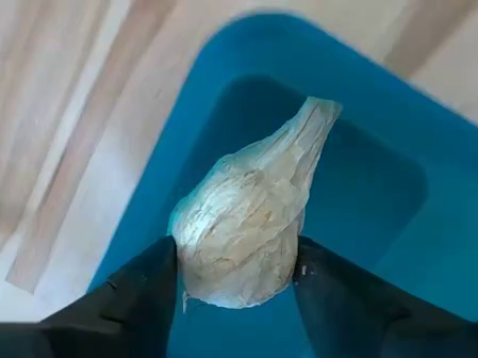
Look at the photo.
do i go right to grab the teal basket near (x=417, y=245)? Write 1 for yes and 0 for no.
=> 1
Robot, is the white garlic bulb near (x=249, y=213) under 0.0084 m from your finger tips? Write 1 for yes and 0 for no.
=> 0
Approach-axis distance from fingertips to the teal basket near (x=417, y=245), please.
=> Looks like 0.050 m.
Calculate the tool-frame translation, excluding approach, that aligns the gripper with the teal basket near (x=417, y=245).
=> It's 0.091 m to the right and 0.023 m down.
